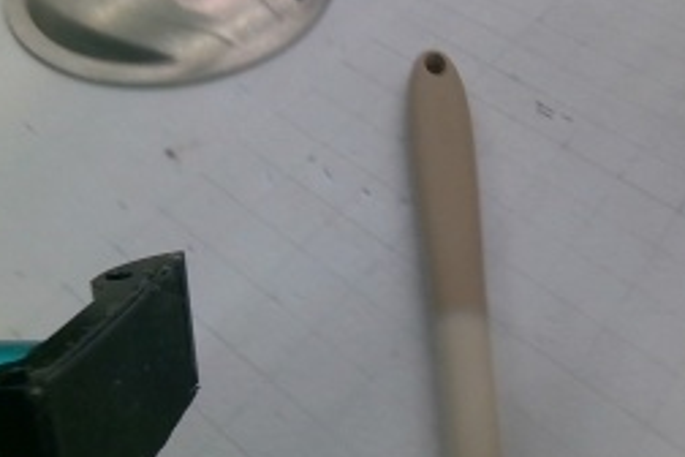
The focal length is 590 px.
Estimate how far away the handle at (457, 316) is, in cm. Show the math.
Actual size ≈ 1.7 cm
Edge pixels: (434, 319), (488, 313)
Size in pixels = √((488 − 434)² + (319 − 313)²) = 54 px
Depth = focal length × actual size ÷ size in pixels = 590 × 1.7 ÷ 54 = 18.6 cm
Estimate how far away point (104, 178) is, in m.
0.214
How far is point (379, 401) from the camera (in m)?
0.174
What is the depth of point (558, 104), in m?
0.240
